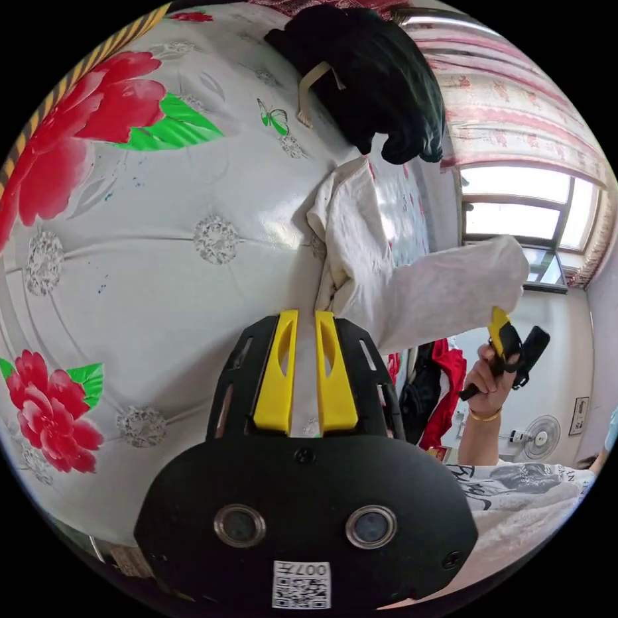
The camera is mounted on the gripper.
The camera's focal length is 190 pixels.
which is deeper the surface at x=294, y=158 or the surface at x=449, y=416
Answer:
surface at x=449, y=416
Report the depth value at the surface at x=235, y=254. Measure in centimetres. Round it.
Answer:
18
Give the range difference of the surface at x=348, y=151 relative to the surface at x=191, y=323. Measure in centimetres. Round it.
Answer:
21
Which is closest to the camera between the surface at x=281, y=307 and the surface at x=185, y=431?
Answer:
surface at x=185, y=431
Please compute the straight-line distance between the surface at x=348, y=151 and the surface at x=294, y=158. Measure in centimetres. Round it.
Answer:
24
